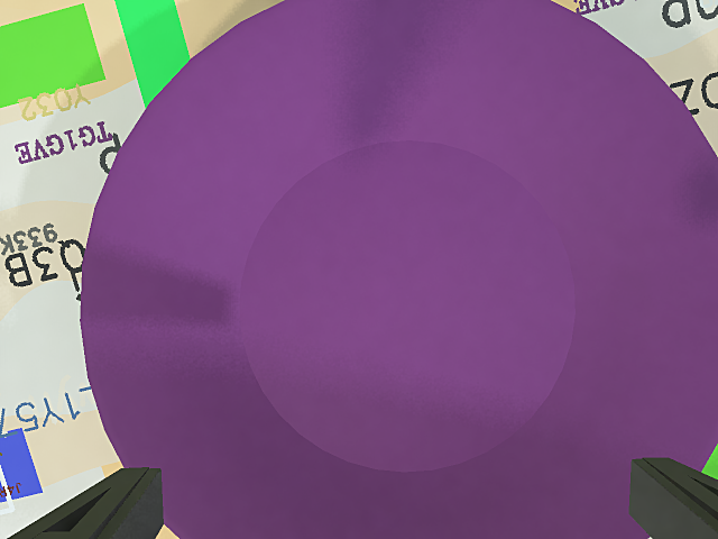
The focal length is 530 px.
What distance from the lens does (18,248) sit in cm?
17.2

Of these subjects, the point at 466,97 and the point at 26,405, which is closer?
the point at 466,97

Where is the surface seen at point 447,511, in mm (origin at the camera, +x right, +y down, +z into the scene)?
(28, 76, 169)

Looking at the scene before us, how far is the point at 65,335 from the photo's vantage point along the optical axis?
0.174 m

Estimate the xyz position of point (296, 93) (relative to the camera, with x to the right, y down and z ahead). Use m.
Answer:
(-0.018, -0.050, 0.152)

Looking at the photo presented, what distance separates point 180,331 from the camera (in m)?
0.162

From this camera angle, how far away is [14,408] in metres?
0.177

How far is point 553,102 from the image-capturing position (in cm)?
15.0

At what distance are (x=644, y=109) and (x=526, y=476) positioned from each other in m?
0.113

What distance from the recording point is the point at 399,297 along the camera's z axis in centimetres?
16.7

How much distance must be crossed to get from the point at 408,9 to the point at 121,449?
0.479 ft

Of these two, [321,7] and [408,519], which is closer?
[321,7]

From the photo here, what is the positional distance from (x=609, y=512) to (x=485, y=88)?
12.9cm

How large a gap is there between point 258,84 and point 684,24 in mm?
129

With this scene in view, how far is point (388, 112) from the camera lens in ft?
0.519

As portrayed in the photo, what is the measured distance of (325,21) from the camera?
0.469ft

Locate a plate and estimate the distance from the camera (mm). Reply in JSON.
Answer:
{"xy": [406, 277], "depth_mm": 167}
